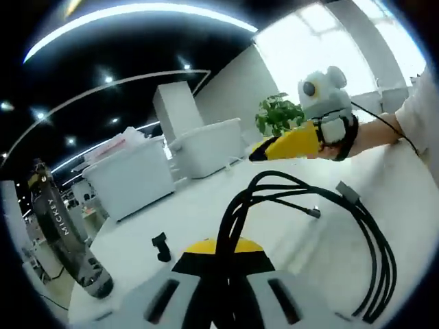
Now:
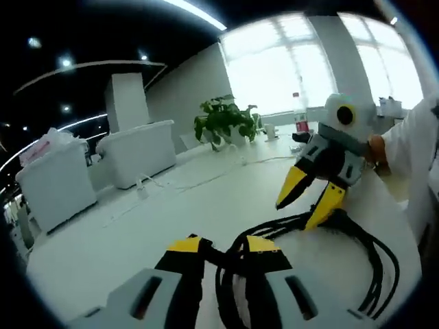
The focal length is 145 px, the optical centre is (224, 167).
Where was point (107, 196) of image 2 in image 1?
[183, 186]
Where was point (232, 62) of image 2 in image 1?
[269, 60]
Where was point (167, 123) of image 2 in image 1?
[235, 121]
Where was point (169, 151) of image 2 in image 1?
[238, 146]
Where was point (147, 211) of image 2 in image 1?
[240, 184]
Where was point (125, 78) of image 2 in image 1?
[171, 87]
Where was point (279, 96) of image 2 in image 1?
hidden
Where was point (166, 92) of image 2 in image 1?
[214, 97]
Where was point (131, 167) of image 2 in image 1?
[209, 159]
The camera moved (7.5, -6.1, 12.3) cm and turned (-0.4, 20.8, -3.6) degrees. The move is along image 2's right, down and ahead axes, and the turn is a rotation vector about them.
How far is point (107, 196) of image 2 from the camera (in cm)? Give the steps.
Match in image 1: (183, 186)
Lens distortion: too large to triangulate
Depth ~ 49.8 cm
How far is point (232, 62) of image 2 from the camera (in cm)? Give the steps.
Match in image 1: (269, 60)
Lens distortion: too large to triangulate
Depth ~ 219.9 cm
